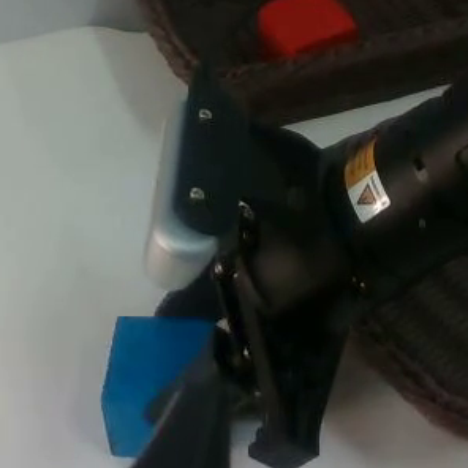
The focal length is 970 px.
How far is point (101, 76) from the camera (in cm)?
69.6
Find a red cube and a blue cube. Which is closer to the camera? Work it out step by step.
Red cube: pixel (302, 21), depth ≈ 63.2 cm
Blue cube: pixel (149, 386), depth ≈ 44.1 cm
Comparison: 44.1 < 63.2
Closer to the camera: blue cube
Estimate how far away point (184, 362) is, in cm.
45.0
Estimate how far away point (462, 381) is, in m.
0.488
